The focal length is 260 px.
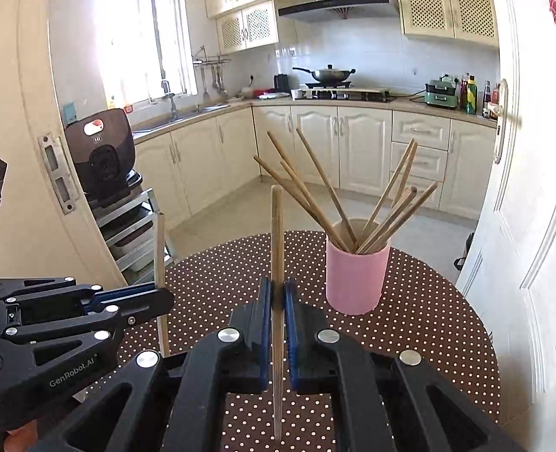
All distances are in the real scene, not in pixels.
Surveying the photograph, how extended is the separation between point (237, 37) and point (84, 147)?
2112 mm

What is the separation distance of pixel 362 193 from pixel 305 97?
89.9 cm

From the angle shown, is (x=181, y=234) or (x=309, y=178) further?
(x=309, y=178)

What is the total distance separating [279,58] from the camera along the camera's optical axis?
2.180m

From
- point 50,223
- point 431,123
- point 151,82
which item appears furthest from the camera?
point 151,82

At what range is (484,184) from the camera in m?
1.298

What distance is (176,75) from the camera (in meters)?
2.044

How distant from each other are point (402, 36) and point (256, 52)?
1.458 metres

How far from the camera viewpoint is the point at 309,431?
0.204 meters

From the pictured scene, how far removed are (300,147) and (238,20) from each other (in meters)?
1.451

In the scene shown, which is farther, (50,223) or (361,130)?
(361,130)

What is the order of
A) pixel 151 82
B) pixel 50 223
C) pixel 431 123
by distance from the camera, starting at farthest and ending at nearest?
pixel 151 82 → pixel 431 123 → pixel 50 223

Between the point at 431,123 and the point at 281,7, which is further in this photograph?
the point at 281,7

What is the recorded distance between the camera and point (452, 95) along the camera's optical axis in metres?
1.279

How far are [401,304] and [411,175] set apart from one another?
5.071 feet

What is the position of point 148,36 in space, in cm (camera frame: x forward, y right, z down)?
(165.2, -113.0, -164.7)

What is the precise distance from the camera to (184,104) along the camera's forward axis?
2.119 meters

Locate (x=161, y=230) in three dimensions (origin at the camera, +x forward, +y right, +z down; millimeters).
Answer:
(163, -77, 3)

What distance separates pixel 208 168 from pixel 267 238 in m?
1.532

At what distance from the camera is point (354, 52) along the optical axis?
5.812ft

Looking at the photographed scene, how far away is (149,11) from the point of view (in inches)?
60.54

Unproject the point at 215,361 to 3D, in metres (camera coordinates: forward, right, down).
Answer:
(0.067, -0.018, 0.039)

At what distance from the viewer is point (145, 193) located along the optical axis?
0.883 metres
